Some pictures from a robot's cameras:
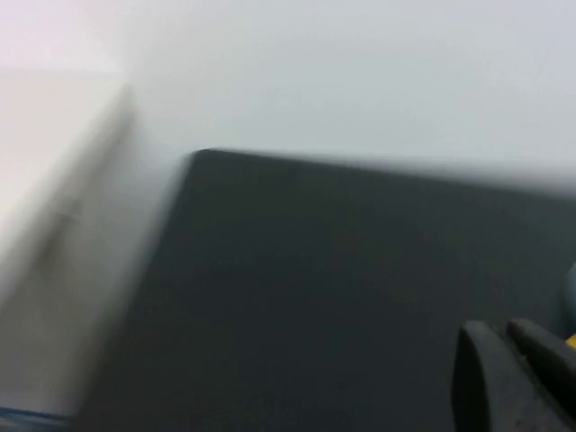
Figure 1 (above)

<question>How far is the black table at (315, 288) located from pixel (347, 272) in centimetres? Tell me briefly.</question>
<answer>~3.9 centimetres</answer>
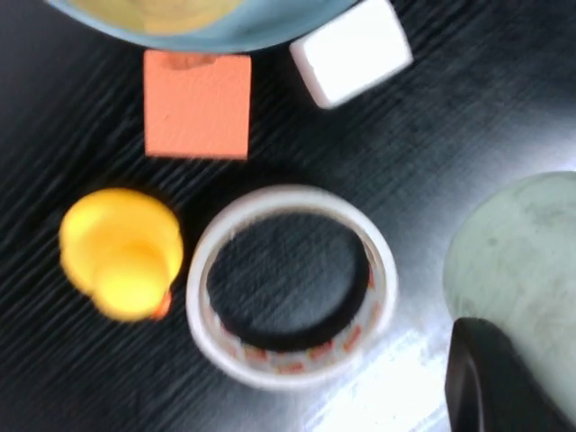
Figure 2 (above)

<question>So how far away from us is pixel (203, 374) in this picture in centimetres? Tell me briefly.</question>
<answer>Estimated at 26.8 centimetres.</answer>
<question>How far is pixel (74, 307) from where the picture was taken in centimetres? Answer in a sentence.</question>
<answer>The depth is 25.2 centimetres.</answer>
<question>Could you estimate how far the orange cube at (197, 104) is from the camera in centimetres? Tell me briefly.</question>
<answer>Roughly 22.0 centimetres.</answer>
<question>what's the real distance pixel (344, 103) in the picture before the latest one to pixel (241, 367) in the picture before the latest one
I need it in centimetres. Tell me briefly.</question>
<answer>31.2 centimetres</answer>
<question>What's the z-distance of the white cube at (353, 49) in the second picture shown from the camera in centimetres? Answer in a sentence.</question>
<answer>It's about 22.7 centimetres away.</answer>
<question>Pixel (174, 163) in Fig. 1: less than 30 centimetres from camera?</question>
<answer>no</answer>
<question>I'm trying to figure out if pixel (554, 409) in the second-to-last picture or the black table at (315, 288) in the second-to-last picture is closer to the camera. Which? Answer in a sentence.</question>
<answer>The closer one is pixel (554, 409) in the second-to-last picture.</answer>
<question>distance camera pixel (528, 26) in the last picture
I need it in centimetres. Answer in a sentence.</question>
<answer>That's 26.1 centimetres.</answer>
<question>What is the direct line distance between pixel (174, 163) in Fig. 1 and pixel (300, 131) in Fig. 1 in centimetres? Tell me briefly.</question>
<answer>Looks like 14.8 centimetres.</answer>
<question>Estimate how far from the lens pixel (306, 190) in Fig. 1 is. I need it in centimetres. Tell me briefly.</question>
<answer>Around 59.0 centimetres.</answer>
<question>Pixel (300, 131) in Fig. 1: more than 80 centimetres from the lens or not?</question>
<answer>no</answer>
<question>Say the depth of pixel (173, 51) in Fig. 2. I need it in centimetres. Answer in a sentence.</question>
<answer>Pixel (173, 51) in Fig. 2 sits about 21.7 centimetres away.</answer>
